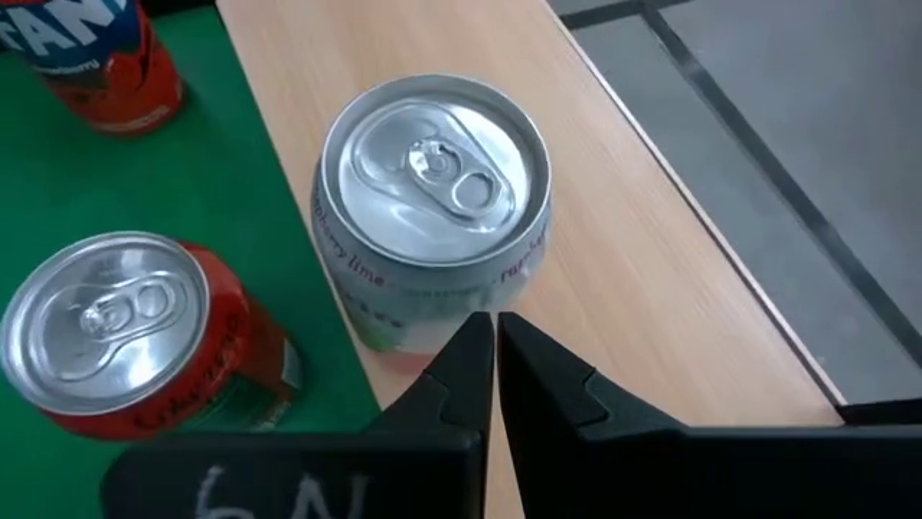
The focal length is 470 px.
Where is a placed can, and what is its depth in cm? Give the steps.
Location: (430, 222)
Endpoints: (313, 214), (549, 214)
Size in the image = 549 − 313 = 236 px
Physical size ≈ 6.5 cm
Depth = focal length × physical size / size in the image = 470 × 6.5 / 236 = 12.9 cm
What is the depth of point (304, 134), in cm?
25.2
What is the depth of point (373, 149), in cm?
12.7
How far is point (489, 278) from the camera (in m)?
0.125
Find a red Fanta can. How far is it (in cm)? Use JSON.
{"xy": [84, 41], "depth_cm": 22.4}
